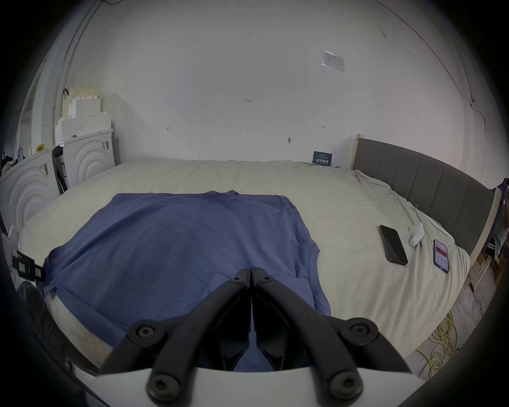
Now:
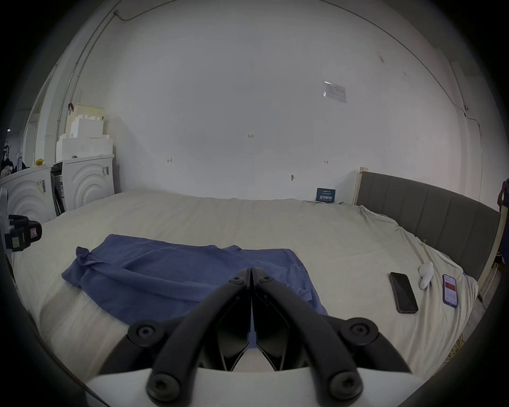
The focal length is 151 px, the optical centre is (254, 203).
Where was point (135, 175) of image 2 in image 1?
[134, 146]
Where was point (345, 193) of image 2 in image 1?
[341, 158]
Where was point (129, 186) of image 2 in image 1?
[130, 157]
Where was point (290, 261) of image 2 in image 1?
[283, 204]
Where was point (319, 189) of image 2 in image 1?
[316, 152]
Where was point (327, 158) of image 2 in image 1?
[324, 123]
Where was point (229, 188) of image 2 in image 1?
[228, 150]
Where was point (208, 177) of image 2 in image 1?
[207, 141]
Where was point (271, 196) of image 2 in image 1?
[269, 158]
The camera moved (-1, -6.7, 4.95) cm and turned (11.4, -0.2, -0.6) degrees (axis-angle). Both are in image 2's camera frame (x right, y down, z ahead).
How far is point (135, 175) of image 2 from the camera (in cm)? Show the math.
Same point in image 1: (134, 146)
Lens distortion: too large to triangulate
Depth ≈ 107.5 cm
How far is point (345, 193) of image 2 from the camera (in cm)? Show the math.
Same point in image 1: (341, 158)
Lens distortion: too large to triangulate
Depth ≈ 116.8 cm
